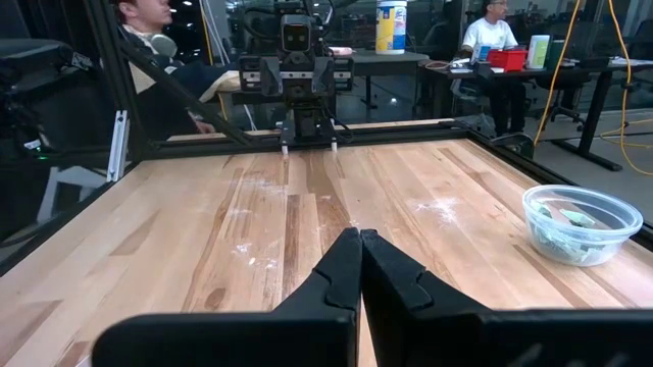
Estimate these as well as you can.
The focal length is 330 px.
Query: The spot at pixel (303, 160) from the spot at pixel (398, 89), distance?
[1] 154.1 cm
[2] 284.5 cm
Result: 2
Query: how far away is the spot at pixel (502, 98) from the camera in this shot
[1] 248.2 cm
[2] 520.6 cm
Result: 1
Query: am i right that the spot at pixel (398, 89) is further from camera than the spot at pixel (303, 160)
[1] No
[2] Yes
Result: 2
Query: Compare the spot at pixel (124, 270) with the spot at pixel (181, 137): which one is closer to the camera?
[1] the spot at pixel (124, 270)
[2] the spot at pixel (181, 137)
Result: 1
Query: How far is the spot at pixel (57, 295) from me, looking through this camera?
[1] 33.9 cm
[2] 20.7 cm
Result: 1
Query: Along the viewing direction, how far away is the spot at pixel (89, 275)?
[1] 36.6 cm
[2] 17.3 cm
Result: 1
